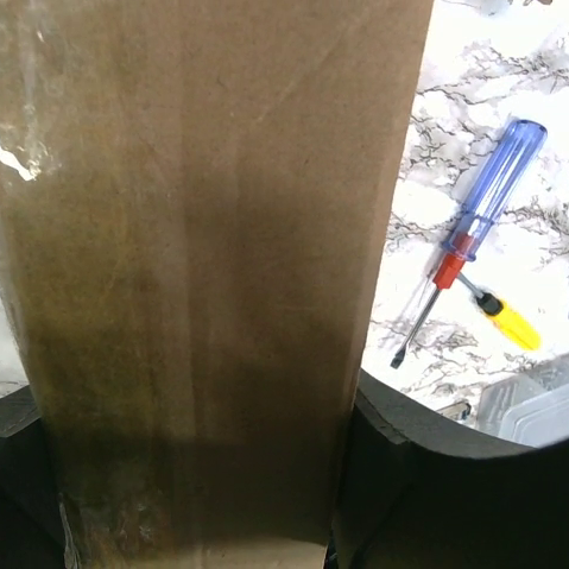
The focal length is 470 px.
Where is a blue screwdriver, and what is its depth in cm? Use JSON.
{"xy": [523, 140], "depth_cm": 29.5}
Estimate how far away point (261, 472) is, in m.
0.09
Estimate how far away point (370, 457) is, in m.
0.08
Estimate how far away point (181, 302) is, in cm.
7.4
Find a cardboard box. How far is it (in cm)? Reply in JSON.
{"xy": [182, 162], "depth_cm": 6.3}
